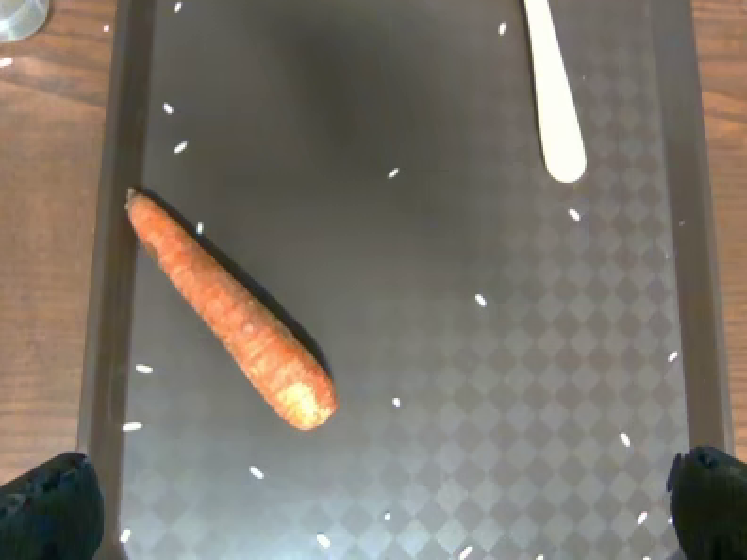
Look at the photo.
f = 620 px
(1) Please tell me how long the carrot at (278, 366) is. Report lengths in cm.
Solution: It's 13.3cm long.
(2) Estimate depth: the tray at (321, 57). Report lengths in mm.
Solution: Approximately 307mm.
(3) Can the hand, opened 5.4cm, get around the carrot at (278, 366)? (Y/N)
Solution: Y
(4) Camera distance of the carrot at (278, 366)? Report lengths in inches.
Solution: Approximately 9.8in.
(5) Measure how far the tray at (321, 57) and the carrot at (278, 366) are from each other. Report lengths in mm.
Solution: Close to 157mm.
